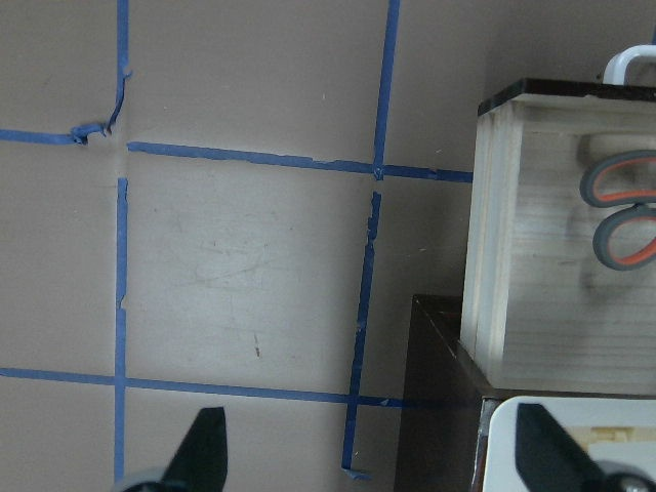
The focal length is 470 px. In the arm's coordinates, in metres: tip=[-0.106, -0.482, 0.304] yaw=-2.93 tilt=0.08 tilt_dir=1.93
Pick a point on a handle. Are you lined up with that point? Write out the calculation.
Handle: pixel (616, 71)
Where the gripper would land: (339, 247)
Error right in the image ≈ 0.208 m
Error up in the image ≈ 0.150 m
Image right, in the arm's axes = (cos(yaw), sin(yaw)) = (cos(-2.93), sin(-2.93)) = (-0.978, -0.210)
Image up, in the arm's axes = (-sin(yaw), cos(yaw)) = (0.210, -0.978)
Move = error right × image right + error up × image up = 0.208 × (-0.978, -0.210) + 0.150 × (0.210, -0.978) = (-0.172, -0.190) m
New position = tip + move = (-0.106, -0.482) + (-0.172, -0.190) = (-0.278, -0.672) m
Distance to move = √((-0.172)² + (-0.190)²) = 0.256 m
Lined up (within 0.02 m)? 0.256 ≥ 0.02, so no
